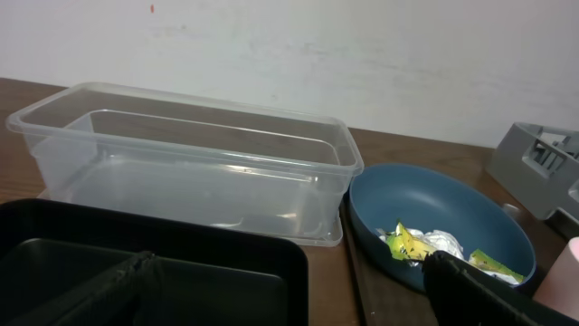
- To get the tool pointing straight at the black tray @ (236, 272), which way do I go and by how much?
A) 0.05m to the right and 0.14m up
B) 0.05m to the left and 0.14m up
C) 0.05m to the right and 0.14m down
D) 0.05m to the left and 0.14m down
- D
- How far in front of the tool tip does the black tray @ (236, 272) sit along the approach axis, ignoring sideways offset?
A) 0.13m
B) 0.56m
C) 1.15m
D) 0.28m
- A
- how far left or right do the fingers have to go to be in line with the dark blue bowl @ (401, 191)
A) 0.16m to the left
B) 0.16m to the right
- B
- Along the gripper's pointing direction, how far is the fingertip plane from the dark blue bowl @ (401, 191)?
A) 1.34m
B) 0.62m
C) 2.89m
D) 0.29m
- D
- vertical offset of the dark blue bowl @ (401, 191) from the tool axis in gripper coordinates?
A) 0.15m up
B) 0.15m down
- B
